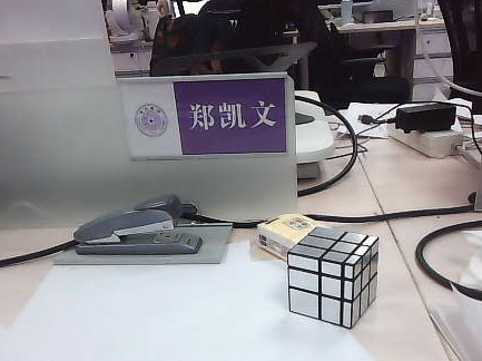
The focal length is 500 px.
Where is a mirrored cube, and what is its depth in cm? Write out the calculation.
Location: (332, 266)
Opposite edges: (322, 320), (341, 229)
Apparent size = sqrt((341 - 322)^2 + (320 - 229)^2) = 93 px
Actual size ≈ 7.9 cm
Depth = focal length * actual size / apparent size = 500 * 7.9 / 93 = 42.5 cm
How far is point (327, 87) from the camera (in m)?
3.282
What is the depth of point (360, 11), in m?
3.684
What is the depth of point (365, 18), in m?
3.668
